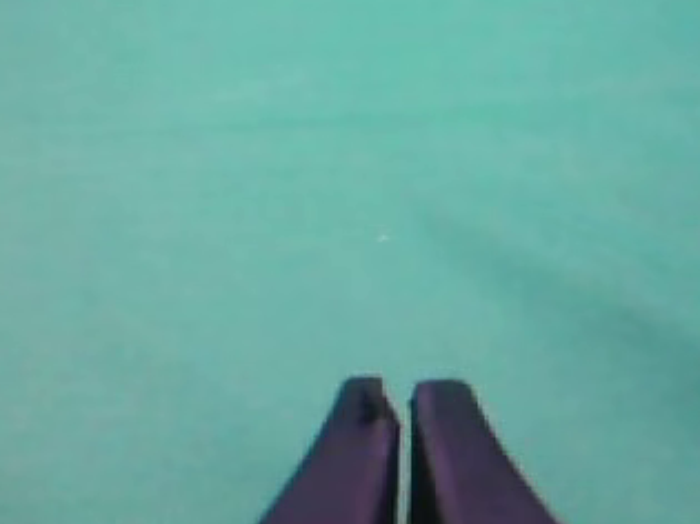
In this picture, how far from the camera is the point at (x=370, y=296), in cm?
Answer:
About 32.7 centimetres
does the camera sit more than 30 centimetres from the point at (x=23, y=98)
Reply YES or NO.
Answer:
YES
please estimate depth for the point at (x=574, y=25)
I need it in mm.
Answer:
About 418 millimetres
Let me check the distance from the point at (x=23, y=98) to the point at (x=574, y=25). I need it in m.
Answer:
About 0.212 metres
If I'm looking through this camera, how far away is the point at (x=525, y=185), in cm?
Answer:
About 35.4 centimetres
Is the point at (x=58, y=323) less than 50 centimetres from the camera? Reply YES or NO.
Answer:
YES
